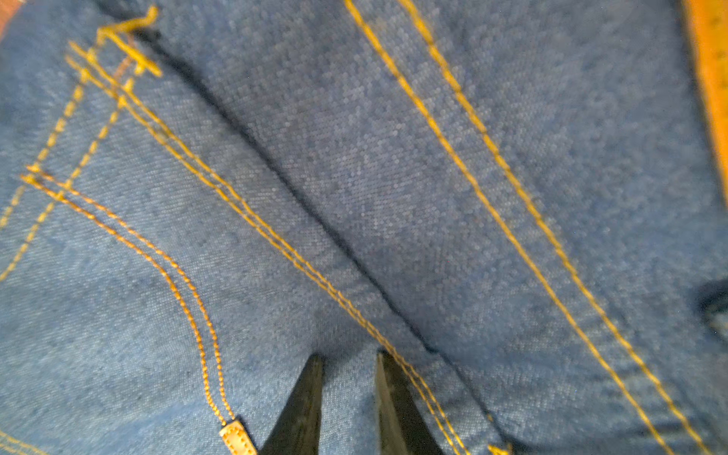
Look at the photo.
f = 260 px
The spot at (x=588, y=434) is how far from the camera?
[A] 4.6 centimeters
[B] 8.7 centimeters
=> [B] 8.7 centimeters
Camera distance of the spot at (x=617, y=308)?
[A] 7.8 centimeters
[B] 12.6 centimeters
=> [A] 7.8 centimeters
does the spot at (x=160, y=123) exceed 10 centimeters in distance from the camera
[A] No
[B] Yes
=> [A] No
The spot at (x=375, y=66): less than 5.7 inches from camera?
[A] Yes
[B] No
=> [A] Yes
